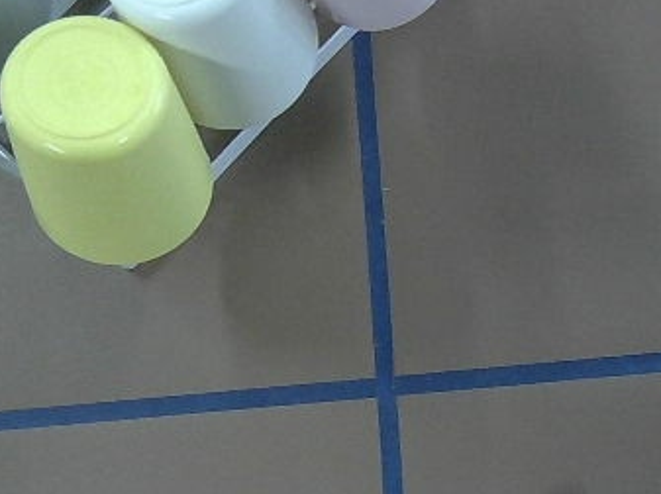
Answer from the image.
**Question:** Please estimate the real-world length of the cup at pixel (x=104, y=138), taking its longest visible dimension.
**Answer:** 4 inches

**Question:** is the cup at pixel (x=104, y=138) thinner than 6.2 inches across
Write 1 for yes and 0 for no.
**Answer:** 1

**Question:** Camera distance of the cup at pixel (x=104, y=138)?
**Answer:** 12 inches

